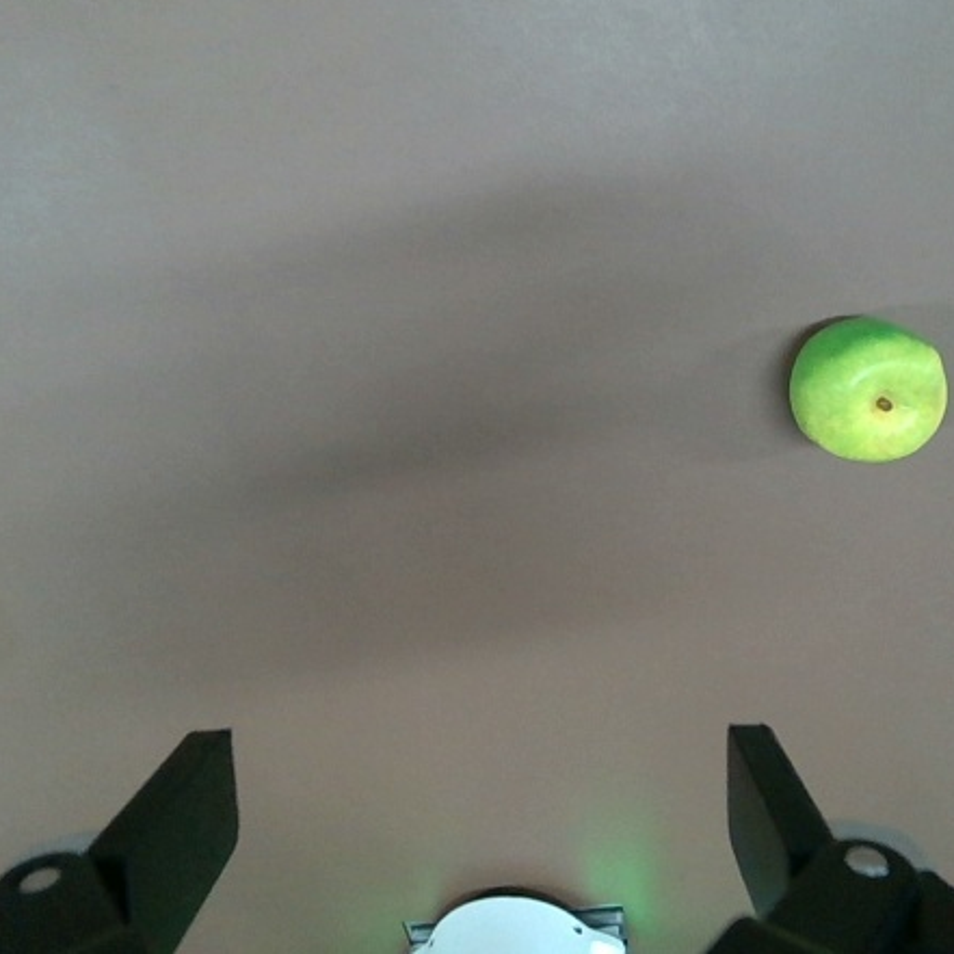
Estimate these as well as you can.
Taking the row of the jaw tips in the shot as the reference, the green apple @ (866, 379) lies above it.
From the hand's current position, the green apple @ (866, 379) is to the right.
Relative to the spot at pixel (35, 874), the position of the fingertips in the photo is higher.
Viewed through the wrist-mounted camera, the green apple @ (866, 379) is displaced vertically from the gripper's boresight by 6 centimetres up.
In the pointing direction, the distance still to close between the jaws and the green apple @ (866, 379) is 29 centimetres.
